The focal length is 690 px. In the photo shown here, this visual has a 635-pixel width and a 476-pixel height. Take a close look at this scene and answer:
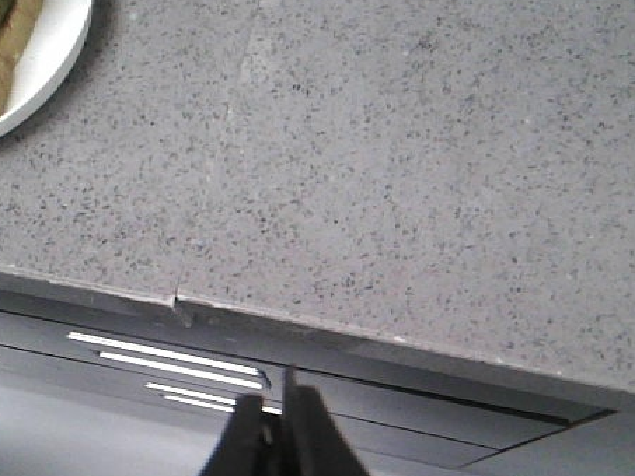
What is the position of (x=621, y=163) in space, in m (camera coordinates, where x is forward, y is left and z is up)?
(0.309, -0.129, 0.032)

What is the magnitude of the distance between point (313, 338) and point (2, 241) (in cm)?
14.7

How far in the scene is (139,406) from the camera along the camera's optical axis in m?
1.09

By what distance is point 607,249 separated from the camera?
0.29 meters

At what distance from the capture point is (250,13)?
344mm

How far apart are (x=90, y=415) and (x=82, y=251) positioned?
0.88 meters

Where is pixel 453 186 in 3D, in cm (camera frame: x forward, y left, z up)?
(30.7, -5.9, 2.2)

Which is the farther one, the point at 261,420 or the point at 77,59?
the point at 77,59

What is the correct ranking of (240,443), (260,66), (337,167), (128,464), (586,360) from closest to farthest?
1. (240,443)
2. (586,360)
3. (337,167)
4. (260,66)
5. (128,464)

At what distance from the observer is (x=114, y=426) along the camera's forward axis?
1.08m

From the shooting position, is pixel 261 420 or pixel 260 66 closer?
pixel 261 420

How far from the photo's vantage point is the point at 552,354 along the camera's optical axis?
27.9cm

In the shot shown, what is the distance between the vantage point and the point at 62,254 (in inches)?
11.83

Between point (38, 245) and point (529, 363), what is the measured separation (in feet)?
0.70

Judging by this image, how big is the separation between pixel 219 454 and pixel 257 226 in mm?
216

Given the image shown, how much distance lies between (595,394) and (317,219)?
5.22 inches

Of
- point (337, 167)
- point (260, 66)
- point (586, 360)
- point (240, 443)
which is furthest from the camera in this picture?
point (260, 66)

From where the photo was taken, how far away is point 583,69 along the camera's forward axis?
0.33m

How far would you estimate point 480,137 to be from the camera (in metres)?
0.32

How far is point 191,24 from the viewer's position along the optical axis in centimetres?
34.3

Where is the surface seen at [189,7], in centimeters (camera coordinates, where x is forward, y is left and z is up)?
(34.6, 6.4, 11.5)

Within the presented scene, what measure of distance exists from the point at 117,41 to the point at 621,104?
0.777 ft

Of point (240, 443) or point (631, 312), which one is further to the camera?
point (631, 312)
